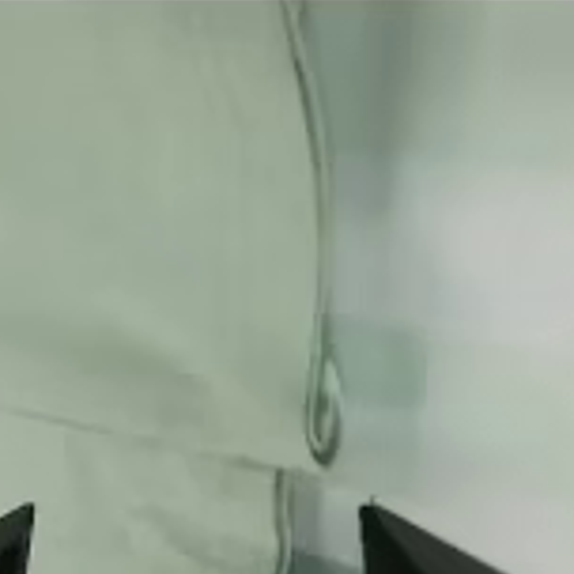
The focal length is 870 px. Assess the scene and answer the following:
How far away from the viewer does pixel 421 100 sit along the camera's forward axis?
0.189 metres

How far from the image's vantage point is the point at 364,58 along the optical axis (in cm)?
18.9

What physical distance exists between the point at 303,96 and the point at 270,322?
6.3 cm

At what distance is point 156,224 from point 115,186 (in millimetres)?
15

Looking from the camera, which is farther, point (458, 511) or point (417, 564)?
point (458, 511)

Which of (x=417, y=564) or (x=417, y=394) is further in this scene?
(x=417, y=394)

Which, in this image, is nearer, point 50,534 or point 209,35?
point 209,35

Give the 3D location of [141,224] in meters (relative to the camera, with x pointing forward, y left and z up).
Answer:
(0.233, 0.039, 0.017)

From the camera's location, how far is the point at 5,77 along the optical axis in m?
0.225

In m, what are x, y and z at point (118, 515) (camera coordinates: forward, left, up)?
(0.296, 0.059, -0.080)

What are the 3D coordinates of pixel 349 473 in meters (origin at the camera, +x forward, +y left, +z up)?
(0.247, -0.018, -0.053)

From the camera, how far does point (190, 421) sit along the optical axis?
262mm

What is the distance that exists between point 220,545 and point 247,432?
5.2 cm

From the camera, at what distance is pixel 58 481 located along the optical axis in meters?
0.301

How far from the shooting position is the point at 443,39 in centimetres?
18.1

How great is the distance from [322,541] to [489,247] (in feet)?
0.369

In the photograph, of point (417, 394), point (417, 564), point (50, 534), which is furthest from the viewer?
point (50, 534)

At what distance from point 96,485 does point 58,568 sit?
56 millimetres

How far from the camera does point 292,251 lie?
0.220 meters

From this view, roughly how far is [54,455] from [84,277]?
0.079 metres

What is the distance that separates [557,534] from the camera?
0.231m

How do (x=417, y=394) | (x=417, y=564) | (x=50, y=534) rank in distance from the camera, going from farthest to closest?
1. (x=50, y=534)
2. (x=417, y=394)
3. (x=417, y=564)

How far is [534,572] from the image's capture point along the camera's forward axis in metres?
0.240
